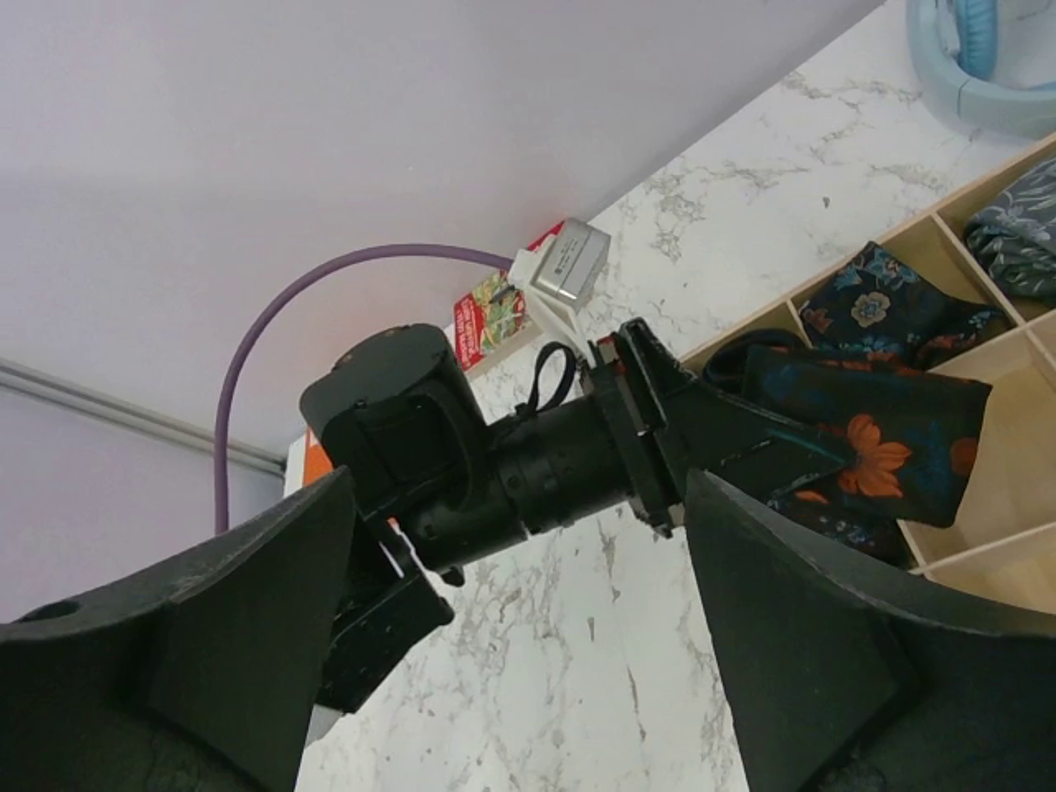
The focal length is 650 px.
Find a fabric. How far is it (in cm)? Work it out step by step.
Position in the image: (875, 312)
Edge pixels: (824, 284), (955, 354)
Span in pixels = sqrt((955 - 824)^2 + (354 - 284)^2) = 149 px
Physical span: about 9.5 cm
Distance from the camera = focal length * physical span / span in pixels = 650 * 9.5 / 149 = 41.4 cm
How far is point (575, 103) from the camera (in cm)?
66.0
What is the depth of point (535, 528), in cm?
30.5
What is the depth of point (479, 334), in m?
0.806
